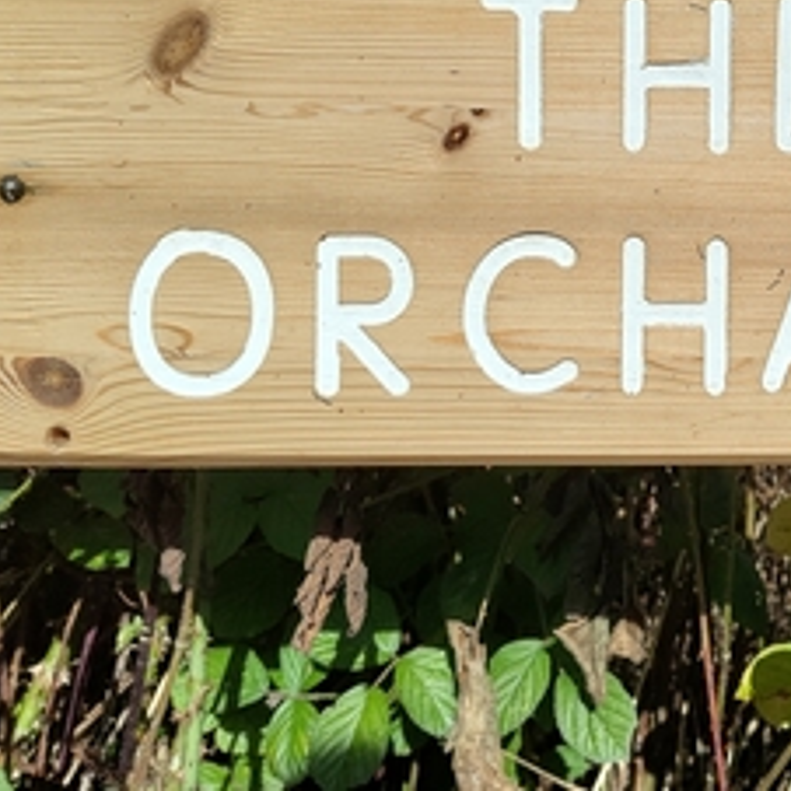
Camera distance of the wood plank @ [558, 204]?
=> 933 millimeters
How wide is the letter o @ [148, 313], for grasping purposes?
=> 54 millimeters
